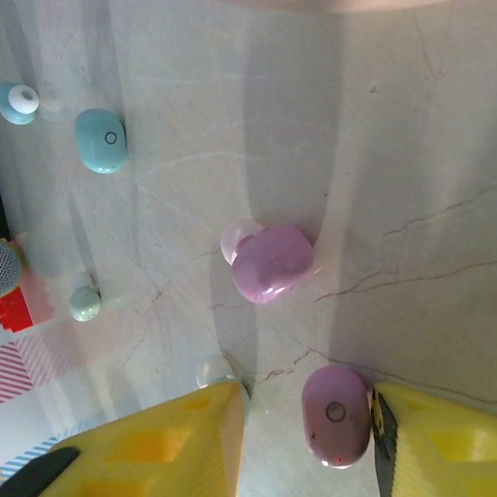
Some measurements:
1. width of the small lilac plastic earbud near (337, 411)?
Roughly 1.5 cm.
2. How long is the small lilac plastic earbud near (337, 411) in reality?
Roughly 2.2 cm.
